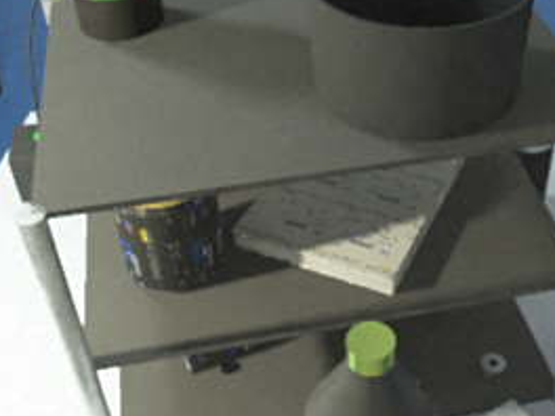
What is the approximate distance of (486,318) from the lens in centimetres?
91.6

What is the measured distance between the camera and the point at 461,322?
0.914 meters

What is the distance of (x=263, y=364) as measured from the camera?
893mm

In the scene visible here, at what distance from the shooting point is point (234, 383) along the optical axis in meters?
0.878

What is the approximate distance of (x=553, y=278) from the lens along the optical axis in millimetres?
731

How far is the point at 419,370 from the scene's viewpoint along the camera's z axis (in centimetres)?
87.1

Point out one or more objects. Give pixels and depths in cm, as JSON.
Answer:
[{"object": "book", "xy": [350, 221], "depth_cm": 77.8}]
